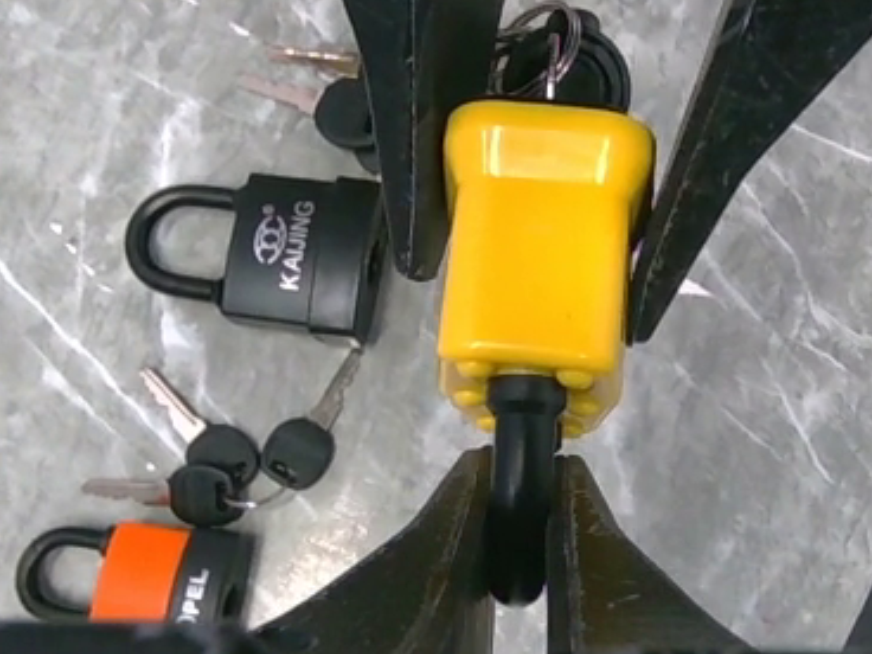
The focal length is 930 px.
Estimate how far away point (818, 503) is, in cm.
34.0
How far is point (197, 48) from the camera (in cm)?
35.3
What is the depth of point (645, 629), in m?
0.08
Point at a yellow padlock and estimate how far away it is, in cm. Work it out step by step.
Location: (548, 178)
Opposite edges: (536, 373), (552, 106)
Size in pixels = √((552 − 536)² + (373 − 106)²) = 267 px
Actual size ≈ 3.5 cm
Depth = focal length × actual size ÷ size in pixels = 930 × 3.5 ÷ 267 = 12.2 cm
